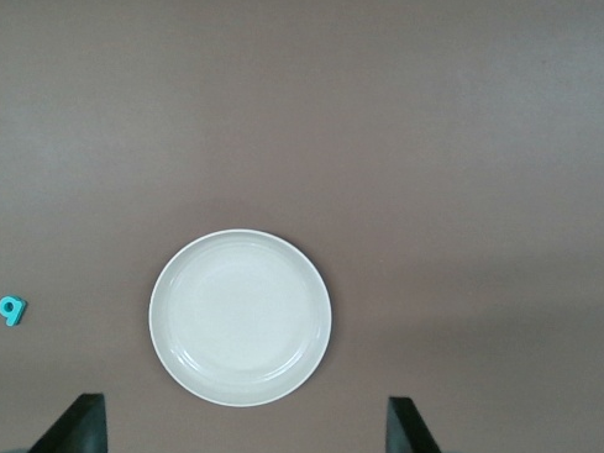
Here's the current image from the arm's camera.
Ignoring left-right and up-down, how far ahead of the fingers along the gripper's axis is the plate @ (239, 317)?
About 37.0 centimeters.
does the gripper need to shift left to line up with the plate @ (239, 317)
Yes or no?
Yes.
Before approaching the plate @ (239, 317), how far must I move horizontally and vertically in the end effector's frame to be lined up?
Left 3.4 centimeters, down 7.8 centimeters.
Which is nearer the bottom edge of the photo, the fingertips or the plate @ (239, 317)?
The fingertips.
